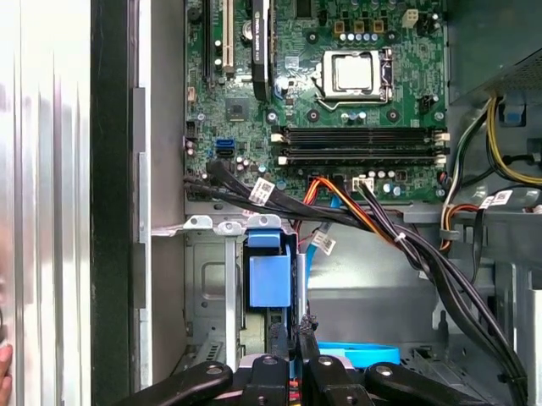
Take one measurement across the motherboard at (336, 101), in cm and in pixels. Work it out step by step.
Actual size ≈ 24.3 cm
Opposite edges: (186, 101), (445, 101)
Size in the image = 445 − 186 = 259 px
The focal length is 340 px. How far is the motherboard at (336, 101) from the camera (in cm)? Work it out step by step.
Depth = focal length × actual size / size in the image = 340 × 24.3 / 259 = 31.9 cm
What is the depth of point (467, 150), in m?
0.319
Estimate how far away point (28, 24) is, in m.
0.334
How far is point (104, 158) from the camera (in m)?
0.156
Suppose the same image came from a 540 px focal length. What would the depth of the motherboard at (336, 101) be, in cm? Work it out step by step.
Depth = focal length × actual size / size in the image = 540 × 24.3 / 259 = 50.7 cm
